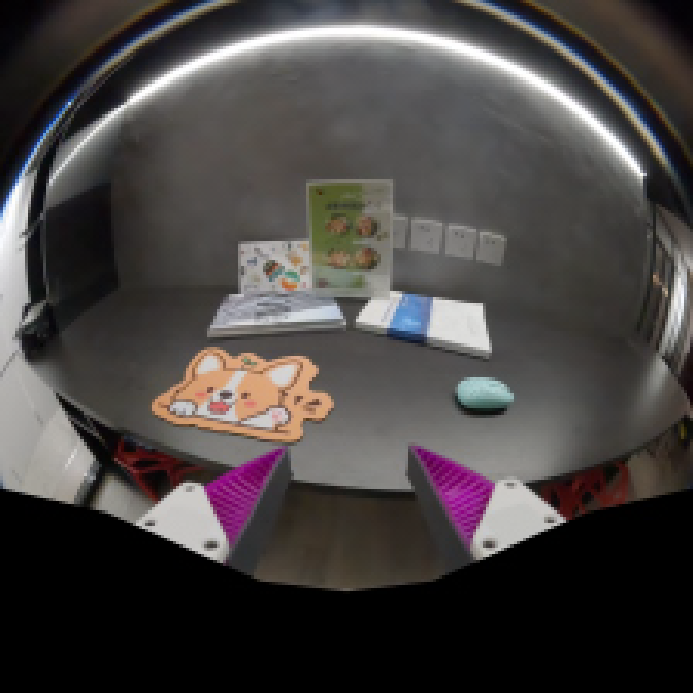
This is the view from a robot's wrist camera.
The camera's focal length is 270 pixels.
Q1. Quick one: depth of pixel <450, 137>? Measure in cm. No need to be exact.
A1. 53 cm

Q2. Does this frame include the dark table? True or false?
A2. true

Q3. Where in the image can you see a grey booklet? If something is missing from the image, reply none.
A3. <279, 314>

Q4. I want to know how far pixel <218, 187> is from the camera. Measure in cm. No need to be exact.
A4. 65 cm

Q5. Could you estimate how far the orange corgi-shaped mouse mat @ <245, 391> is from the camera? Measure in cm. No need to be exact. If something is missing from the image, reply none.
A5. 39 cm

Q6. Does the small pale green mouse @ <487, 394> fall at a range of less than 21 cm from the camera? True or false? If something is missing from the image, reply none.
A6. false

